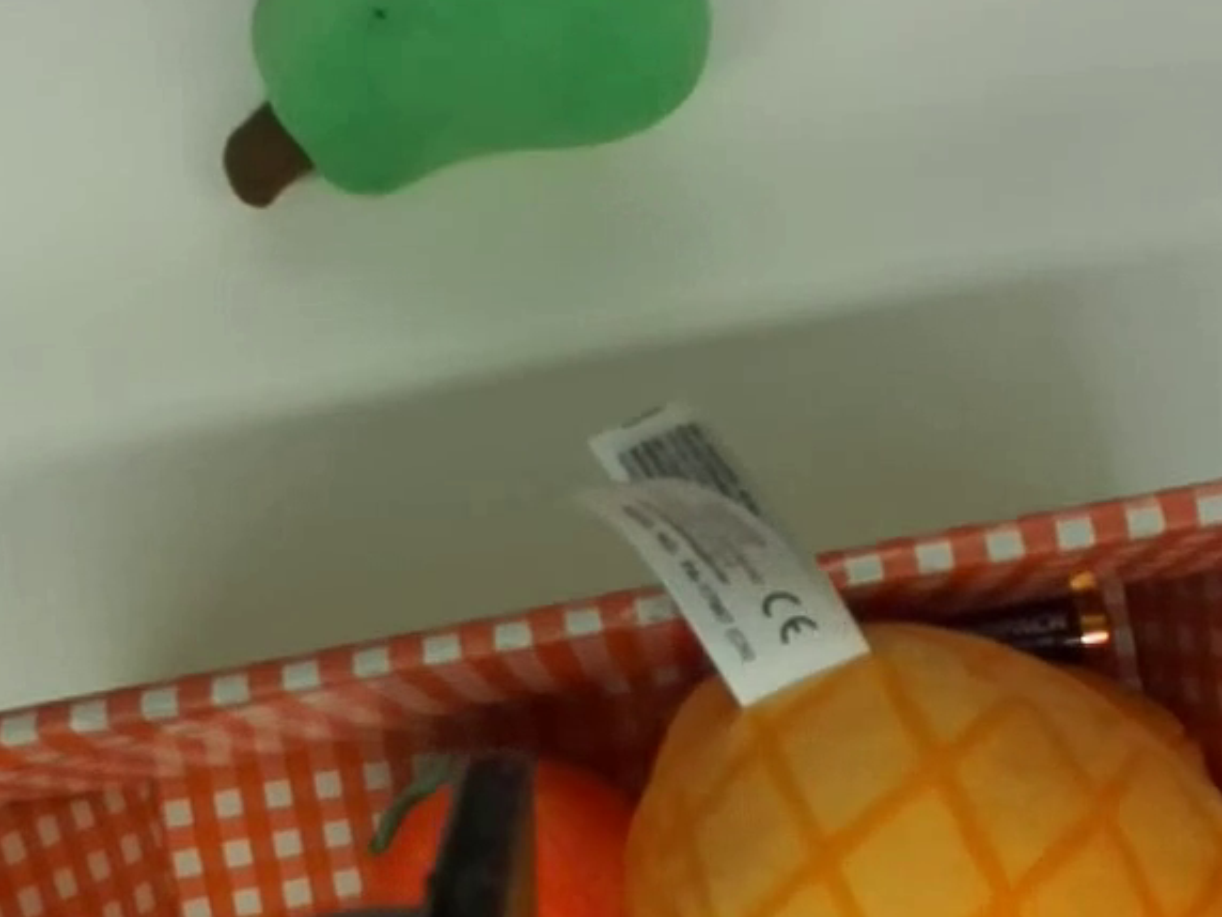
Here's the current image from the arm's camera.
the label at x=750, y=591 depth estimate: 21.3 cm
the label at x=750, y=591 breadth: 1.7 cm
